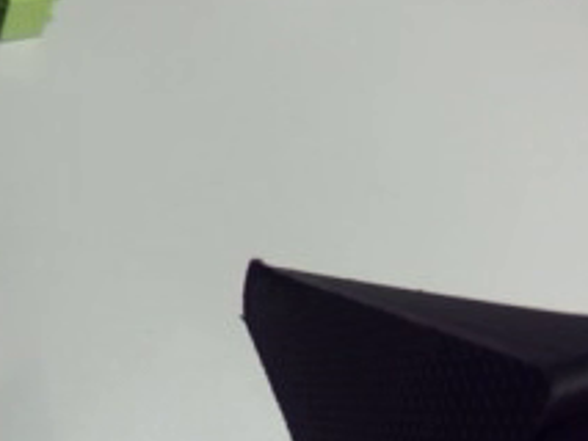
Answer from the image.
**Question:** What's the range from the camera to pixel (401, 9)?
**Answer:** Roughly 37.0 cm

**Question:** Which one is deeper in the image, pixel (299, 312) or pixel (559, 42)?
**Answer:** Pixel (559, 42)

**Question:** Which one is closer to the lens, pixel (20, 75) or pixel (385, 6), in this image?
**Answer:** Pixel (20, 75)

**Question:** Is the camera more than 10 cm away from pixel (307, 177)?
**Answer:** Yes

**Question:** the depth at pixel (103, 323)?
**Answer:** Roughly 22.4 cm

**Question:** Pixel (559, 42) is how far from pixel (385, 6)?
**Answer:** Roughly 20.4 cm

